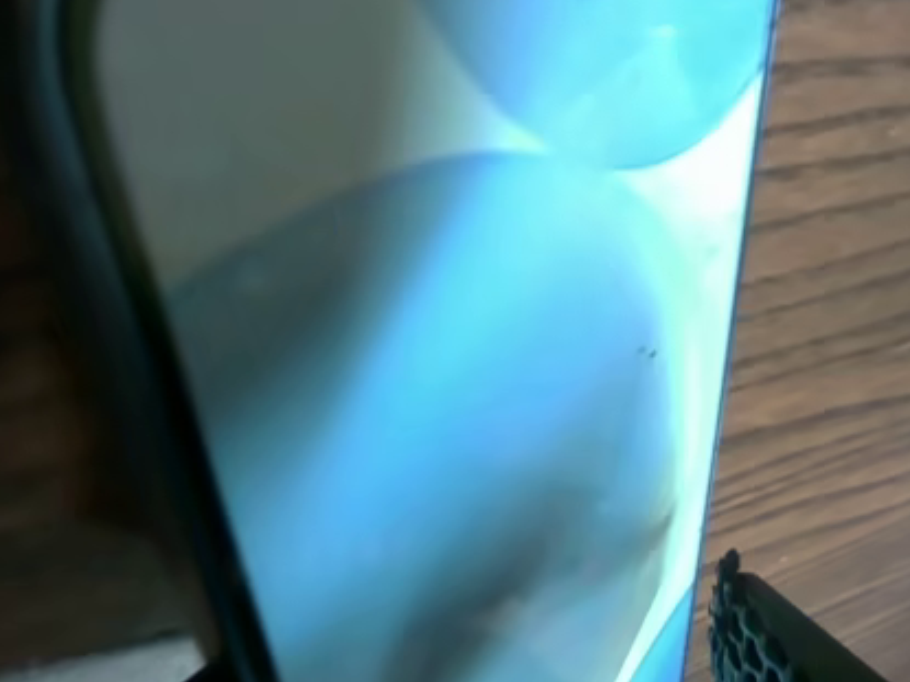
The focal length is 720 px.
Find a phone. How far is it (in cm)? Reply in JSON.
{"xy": [395, 154], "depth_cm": 5.9}
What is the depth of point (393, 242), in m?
0.06
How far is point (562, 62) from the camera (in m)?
0.06
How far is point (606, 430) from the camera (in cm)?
8.2
